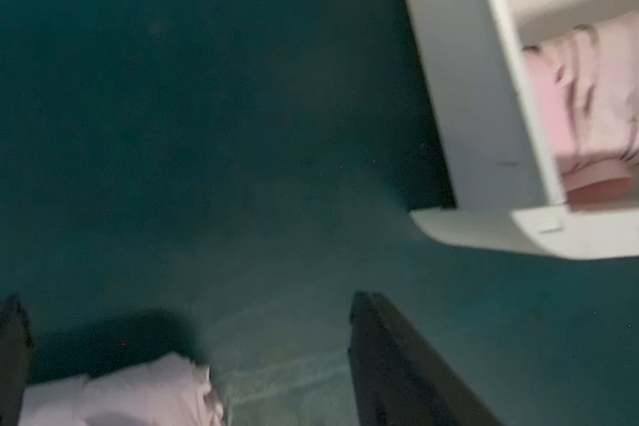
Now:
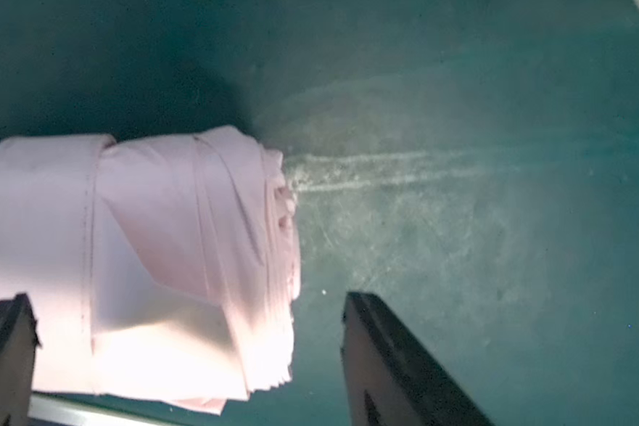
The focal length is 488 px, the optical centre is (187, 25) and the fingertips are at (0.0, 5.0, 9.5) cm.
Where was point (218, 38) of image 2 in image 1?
[160, 286]
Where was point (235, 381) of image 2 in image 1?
out of view
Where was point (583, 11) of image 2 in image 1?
[389, 234]
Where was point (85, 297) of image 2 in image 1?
out of view
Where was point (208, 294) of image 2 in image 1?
out of view
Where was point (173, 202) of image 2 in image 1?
[135, 412]
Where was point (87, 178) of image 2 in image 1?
[74, 408]
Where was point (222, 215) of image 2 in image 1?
[170, 423]
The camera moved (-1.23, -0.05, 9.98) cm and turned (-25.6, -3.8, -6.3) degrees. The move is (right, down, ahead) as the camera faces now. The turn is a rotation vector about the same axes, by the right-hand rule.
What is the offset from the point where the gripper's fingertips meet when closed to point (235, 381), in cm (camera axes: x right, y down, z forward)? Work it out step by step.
In image 1: out of view, so can't triangulate
Depth by eye ≈ 12.0 cm
Right of the camera ≈ 1.2 cm
Down from the camera ≈ 8.2 cm
From the fingertips = (right, down, depth) - fingertips = (1.2, 8.2, 12.0) - (0.0, 5.0, 9.5) = (1.2, 3.2, 2.5) cm
Between the fingers? no
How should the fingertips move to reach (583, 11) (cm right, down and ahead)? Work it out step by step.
In image 1: (389, 234)
Lens distortion: small
Without the rotation = (389, 234) rotated by (25.6, 3.8, 6.3) degrees = (397, 28)
Shift in x = 397 - 583 = -186 px
Pixels from centre = 397 - 187 = 210 px
Depth = (focal length * move right - pixels from centre * move ahead) / shift = (488 * (-1.23) - 210 * 9.98) / (-186) = (-600.24 - 2095.8) / (-186) = -2696.04 / (-186) = 14.5 cm
Right of the camera = (x - centre x) * depth / focal length = (583 - 187) * 14.5 / 488 = 11.8 cm
Down from the camera = (y - centre y) * depth / focal length = (11 - 25) * 14.5 / 488 = -0.4 cm
From the fingertips = (right, down, depth) - fingertips = (11.8, -0.4, 14.5) - (0.0, 5.0, 9.5) = (11.8, -5.4, 5.0) cm
Between the fingers? no
